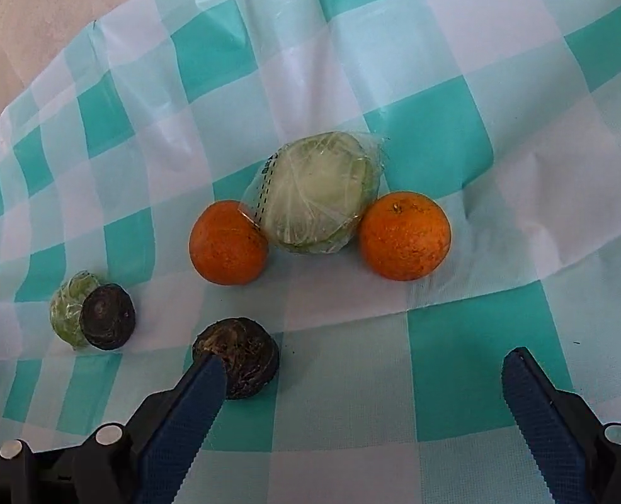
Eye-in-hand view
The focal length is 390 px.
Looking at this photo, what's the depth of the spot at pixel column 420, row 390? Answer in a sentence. I'd say 13.0 cm.
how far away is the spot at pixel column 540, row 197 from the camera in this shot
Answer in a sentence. The spot at pixel column 540, row 197 sits about 13.3 cm away.
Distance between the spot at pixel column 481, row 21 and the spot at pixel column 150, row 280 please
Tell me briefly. Close to 25.5 cm.
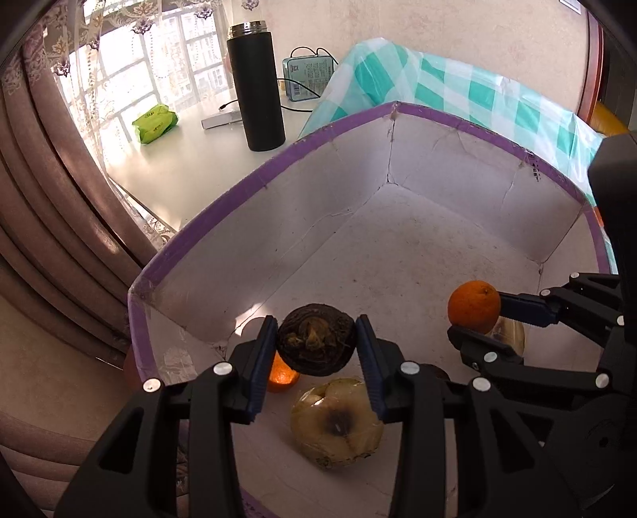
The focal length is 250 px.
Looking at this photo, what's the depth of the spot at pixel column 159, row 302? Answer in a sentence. I'd say 12.4 cm.
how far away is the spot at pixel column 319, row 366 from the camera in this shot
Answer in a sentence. The spot at pixel column 319, row 366 sits about 10.4 cm away.
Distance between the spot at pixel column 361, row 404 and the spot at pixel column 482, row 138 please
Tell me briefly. Close to 27.2 cm.
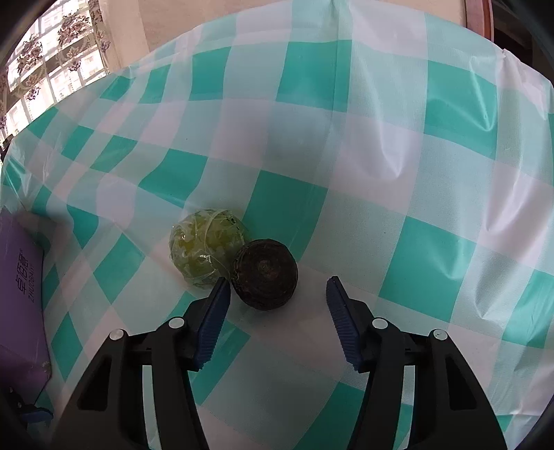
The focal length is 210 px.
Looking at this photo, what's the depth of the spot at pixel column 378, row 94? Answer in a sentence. I'd say 10.8 cm.
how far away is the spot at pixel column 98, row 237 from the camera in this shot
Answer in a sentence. The spot at pixel column 98, row 237 sits about 18.2 cm away.
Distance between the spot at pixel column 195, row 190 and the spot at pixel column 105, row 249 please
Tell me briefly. Close to 12.3 cm.
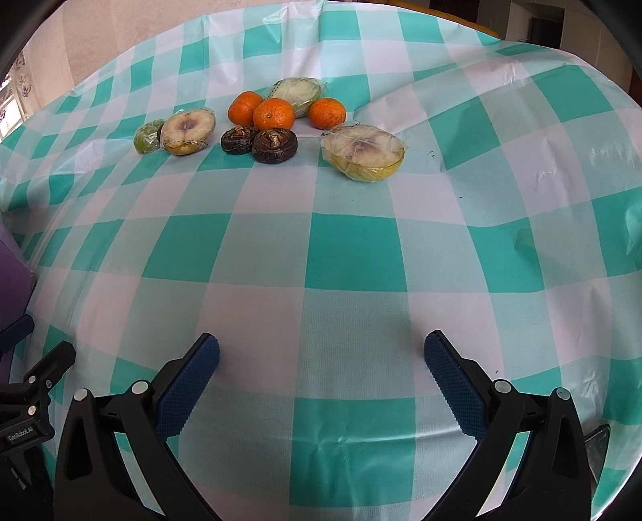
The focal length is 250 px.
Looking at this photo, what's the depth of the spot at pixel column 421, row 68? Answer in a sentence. I'd say 21.2 cm.
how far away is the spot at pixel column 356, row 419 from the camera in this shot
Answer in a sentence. The spot at pixel column 356, row 419 sits about 9.6 cm away.
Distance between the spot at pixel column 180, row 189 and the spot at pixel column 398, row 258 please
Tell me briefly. Close to 18.6 cm.
